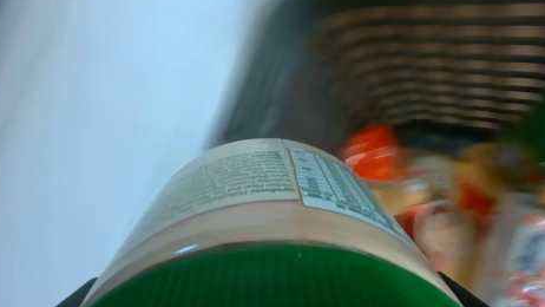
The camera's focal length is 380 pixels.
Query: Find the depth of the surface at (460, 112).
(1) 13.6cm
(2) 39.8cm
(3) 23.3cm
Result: 2
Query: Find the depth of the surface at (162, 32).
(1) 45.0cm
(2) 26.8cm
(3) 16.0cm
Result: 1
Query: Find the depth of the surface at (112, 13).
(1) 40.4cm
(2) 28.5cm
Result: 1
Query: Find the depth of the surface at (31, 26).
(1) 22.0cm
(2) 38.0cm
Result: 2
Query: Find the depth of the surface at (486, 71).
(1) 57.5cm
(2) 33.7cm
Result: 2
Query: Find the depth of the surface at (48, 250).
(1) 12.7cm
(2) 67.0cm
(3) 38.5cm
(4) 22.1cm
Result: 3
